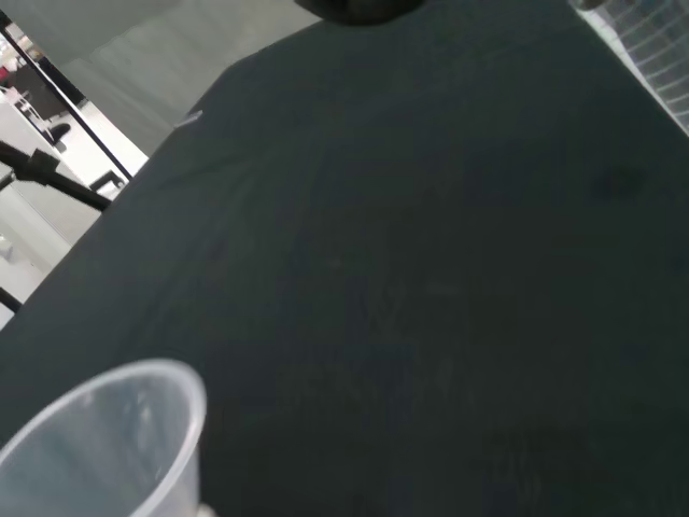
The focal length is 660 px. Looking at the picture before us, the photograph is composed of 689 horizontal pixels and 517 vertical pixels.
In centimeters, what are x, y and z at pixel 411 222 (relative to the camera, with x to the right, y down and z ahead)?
(4.0, -2.3, 40.8)

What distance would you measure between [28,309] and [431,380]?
0.483 meters

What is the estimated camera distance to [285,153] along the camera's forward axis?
1.971 ft

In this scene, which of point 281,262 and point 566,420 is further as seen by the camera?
point 281,262

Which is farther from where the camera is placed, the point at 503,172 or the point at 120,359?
the point at 120,359

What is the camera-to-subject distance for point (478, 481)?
250 mm

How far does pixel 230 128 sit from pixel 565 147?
44.6 cm

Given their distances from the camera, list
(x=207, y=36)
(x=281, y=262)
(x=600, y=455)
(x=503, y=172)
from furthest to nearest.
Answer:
1. (x=207, y=36)
2. (x=281, y=262)
3. (x=503, y=172)
4. (x=600, y=455)

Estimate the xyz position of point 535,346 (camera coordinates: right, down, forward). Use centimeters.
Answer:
(8.1, 3.7, 28.5)

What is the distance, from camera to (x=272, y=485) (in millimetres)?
303

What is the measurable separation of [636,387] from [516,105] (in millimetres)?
254

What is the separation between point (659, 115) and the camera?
360 millimetres

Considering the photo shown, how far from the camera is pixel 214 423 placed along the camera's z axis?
359mm

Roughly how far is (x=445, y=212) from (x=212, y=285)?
18.5 cm

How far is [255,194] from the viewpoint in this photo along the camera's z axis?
0.566 m

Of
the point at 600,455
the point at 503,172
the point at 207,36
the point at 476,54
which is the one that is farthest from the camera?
the point at 207,36

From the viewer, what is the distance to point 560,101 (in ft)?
1.386

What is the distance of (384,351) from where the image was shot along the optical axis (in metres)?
0.331

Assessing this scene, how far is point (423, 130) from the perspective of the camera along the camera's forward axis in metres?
0.493

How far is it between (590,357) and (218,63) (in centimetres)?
101.3

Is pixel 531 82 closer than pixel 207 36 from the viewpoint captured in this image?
Yes

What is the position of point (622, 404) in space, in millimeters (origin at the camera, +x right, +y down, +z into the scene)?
(101, 53, 244)

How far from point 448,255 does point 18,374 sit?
0.380m
